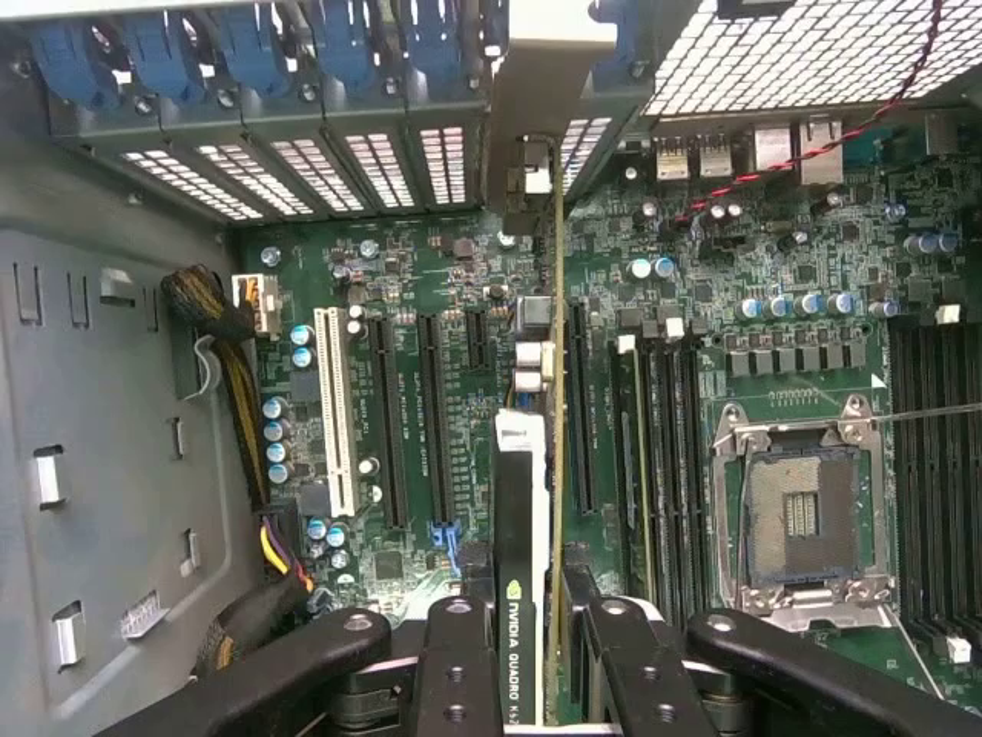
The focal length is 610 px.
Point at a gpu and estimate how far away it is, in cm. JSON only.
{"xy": [522, 570], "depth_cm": 13.3}
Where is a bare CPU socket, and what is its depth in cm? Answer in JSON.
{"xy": [798, 515], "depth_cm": 26.6}
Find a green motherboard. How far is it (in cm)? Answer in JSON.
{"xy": [737, 307], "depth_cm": 25.8}
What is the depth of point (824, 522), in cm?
26.5
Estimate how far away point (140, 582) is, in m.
0.173
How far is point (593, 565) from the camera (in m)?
0.267
